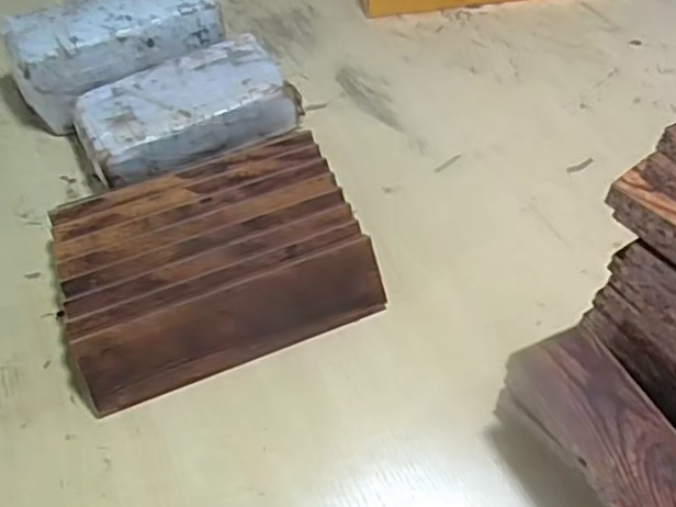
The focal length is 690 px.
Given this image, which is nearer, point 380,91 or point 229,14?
point 380,91

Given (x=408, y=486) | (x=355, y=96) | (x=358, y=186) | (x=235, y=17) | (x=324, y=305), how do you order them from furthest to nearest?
(x=235, y=17)
(x=355, y=96)
(x=358, y=186)
(x=324, y=305)
(x=408, y=486)

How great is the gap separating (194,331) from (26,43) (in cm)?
34.4

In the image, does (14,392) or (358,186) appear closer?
(14,392)

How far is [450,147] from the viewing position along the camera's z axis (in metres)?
0.712

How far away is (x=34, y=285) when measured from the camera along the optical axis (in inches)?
23.49

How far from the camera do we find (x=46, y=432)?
0.512 m

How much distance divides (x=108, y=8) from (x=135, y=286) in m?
0.326

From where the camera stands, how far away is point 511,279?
0.608 meters

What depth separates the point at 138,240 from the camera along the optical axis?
0.559 meters

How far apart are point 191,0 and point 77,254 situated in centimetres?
30.9

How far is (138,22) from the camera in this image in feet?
2.234

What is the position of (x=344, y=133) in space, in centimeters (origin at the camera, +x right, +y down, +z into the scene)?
(0.6, -12.5, 71.7)

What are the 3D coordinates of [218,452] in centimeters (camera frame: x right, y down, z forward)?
(-8.8, 14.7, 50.2)

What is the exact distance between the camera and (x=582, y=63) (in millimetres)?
801

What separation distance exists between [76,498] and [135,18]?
45.8 centimetres

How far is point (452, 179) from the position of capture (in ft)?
2.241

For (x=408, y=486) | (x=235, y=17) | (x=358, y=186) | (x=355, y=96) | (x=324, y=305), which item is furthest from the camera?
(x=235, y=17)

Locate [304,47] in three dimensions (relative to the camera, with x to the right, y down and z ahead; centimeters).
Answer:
(-4.0, -24.4, 81.4)

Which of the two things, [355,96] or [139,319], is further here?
[355,96]

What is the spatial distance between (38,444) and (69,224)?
181 mm

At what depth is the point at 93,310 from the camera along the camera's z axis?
1.726 ft

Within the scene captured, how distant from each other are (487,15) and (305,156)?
0.383 metres
